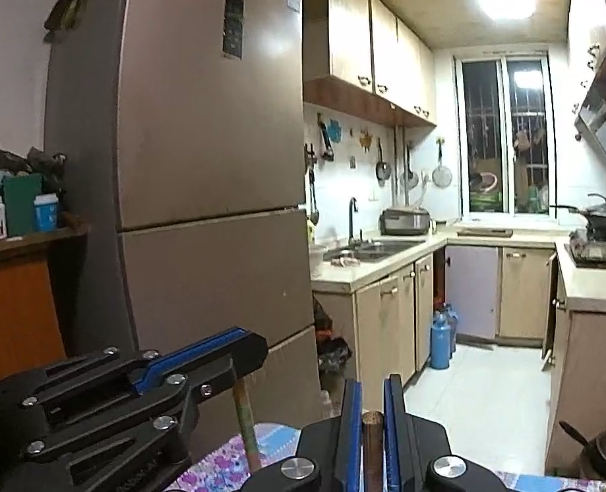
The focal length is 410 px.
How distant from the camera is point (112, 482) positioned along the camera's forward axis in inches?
3.34

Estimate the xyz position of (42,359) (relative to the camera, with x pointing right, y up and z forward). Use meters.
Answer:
(-0.616, -0.239, 0.775)

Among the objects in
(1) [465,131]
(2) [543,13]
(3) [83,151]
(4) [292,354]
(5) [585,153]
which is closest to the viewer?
(3) [83,151]

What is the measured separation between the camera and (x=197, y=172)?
0.84 meters

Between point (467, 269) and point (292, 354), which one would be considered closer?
point (292, 354)

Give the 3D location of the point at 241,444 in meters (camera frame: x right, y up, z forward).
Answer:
(-0.120, -0.349, 0.662)

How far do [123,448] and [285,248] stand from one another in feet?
3.19

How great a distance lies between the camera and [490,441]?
1547 millimetres

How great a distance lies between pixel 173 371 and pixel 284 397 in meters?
0.98

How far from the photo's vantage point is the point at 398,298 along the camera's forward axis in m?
1.91

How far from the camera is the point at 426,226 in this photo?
2.89 meters

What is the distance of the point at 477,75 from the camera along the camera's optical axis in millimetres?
2886

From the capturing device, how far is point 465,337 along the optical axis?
2.76 meters

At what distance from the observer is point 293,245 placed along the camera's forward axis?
110.2cm

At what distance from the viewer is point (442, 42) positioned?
2796 millimetres

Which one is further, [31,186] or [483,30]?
[483,30]

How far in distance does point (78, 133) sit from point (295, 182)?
59.2 centimetres

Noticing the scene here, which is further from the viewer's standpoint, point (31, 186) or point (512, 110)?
point (512, 110)

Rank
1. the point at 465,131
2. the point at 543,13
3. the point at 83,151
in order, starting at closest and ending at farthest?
1. the point at 83,151
2. the point at 543,13
3. the point at 465,131

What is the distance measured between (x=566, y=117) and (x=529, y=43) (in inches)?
26.27

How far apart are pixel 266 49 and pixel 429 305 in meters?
1.87

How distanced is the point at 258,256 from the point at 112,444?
0.90 m

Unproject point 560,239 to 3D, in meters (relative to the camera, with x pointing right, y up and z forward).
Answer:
(1.674, 0.073, 2.281)
